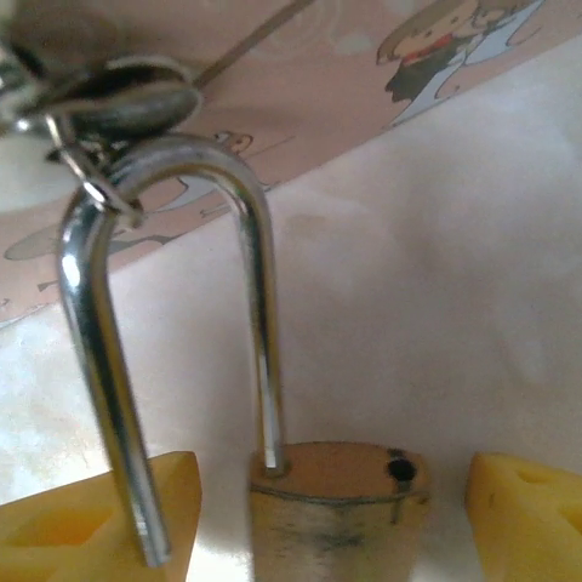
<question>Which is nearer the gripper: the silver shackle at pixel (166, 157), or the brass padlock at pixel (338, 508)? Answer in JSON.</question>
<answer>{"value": "brass padlock"}</answer>
